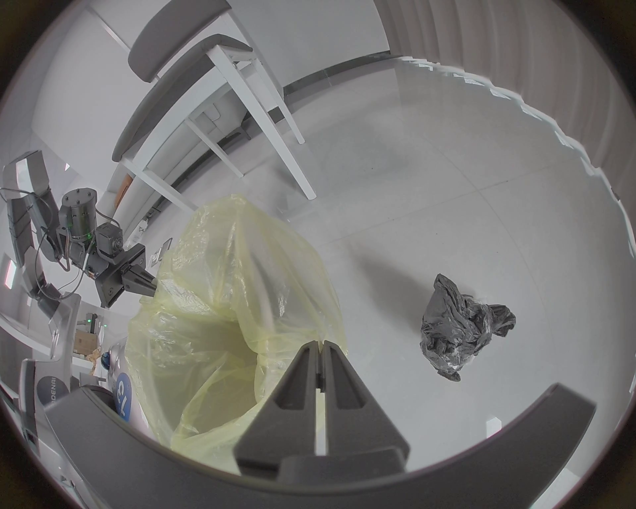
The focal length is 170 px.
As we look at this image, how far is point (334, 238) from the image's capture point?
0.394m

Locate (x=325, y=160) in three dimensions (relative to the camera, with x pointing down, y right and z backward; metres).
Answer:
(-0.322, 0.030, -0.539)

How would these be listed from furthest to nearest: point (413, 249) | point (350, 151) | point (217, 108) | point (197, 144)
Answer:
point (197, 144) → point (217, 108) → point (350, 151) → point (413, 249)

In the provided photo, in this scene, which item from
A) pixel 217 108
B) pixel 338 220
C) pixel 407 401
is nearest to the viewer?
pixel 407 401

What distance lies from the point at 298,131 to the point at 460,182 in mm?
609

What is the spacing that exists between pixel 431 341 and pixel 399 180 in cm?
37.4

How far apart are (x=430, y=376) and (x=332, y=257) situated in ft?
0.975

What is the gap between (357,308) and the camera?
310mm

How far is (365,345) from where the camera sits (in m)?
0.278

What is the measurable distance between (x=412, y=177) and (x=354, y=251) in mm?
248

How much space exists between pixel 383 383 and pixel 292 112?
1.395 meters

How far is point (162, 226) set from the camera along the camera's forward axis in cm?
110.3

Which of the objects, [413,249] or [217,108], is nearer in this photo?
[413,249]

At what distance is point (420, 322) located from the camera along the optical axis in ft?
0.834

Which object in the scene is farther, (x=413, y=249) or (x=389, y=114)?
(x=389, y=114)

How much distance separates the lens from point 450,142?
0.367 metres

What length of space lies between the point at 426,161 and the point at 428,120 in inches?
9.88

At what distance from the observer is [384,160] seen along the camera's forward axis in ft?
1.424

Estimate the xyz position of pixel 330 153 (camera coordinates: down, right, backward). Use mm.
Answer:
(-354, 49, -544)

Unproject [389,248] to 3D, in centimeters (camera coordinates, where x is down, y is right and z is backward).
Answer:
(-1.4, 14.7, -33.1)

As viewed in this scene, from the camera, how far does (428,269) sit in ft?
0.928

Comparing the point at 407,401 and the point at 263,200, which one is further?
the point at 263,200

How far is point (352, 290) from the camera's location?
0.329 m
